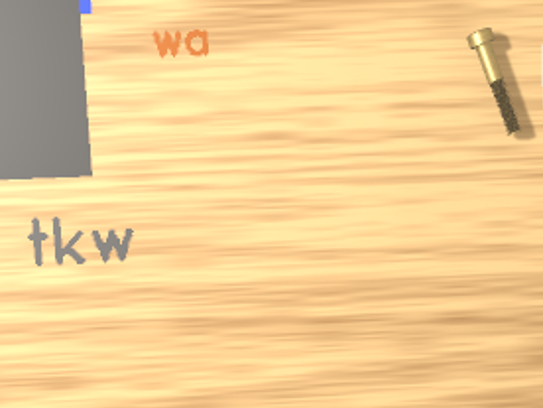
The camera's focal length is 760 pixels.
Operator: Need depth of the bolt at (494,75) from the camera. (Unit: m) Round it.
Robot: 0.22
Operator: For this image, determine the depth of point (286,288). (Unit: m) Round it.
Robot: 0.23
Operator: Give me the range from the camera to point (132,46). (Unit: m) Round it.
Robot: 0.24
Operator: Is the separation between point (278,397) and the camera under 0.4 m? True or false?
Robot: True
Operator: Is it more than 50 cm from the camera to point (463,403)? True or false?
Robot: False
